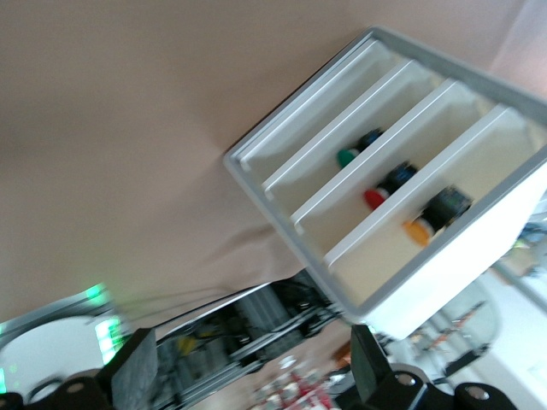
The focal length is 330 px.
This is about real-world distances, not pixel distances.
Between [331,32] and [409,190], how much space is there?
23.7 centimetres

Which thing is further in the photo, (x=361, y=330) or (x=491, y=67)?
(x=491, y=67)

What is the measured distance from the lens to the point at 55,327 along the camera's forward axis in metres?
0.51

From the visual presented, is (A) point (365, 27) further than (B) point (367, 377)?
Yes

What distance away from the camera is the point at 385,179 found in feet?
1.45

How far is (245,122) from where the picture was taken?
18.02 inches

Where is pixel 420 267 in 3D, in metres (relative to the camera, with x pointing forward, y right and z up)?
(0.317, 0.138, -0.057)

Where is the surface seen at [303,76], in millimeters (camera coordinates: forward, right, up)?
(457, 38, 183)

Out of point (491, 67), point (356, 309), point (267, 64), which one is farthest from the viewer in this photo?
point (491, 67)

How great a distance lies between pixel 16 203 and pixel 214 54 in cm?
27.4

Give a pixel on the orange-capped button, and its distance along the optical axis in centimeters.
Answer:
[419,229], 39.9 centimeters

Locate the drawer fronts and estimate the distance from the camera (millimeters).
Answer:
(385, 162), 412 millimeters

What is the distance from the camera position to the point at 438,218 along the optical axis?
39.5 centimetres

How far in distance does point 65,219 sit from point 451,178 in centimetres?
46.8

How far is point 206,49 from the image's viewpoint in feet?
1.18

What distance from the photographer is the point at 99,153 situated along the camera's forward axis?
374 mm

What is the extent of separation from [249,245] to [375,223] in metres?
0.37

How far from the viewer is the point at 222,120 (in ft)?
1.42

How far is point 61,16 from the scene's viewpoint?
27.6 cm
